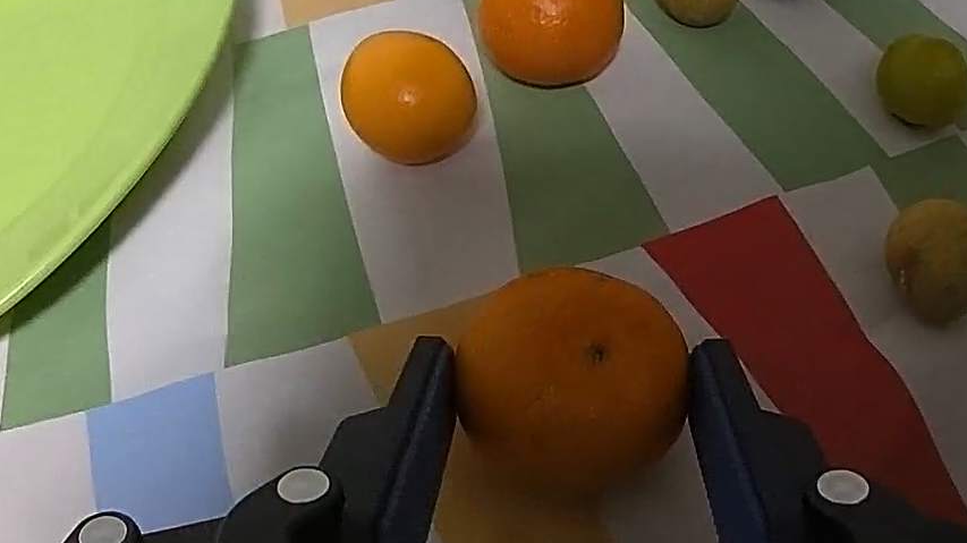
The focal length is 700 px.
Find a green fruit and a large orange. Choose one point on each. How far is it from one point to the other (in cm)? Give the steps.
Green fruit: pixel (922, 77), depth ~ 17.5 cm
Large orange: pixel (569, 368), depth ~ 10.3 cm
Gap across the image ~ 11.3 cm
Depth gap = 17.5 - 10.3 = 7.2 cm
Distance = sqrt(gap across the image**2 + depth gap**2) = sqrt(11.3**2 + 7.2**2) = 13.4 cm
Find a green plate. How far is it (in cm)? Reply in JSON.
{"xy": [2, 118], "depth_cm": 17.8}
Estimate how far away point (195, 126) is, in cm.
18.2
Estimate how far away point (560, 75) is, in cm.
18.3
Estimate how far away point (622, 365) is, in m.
0.105
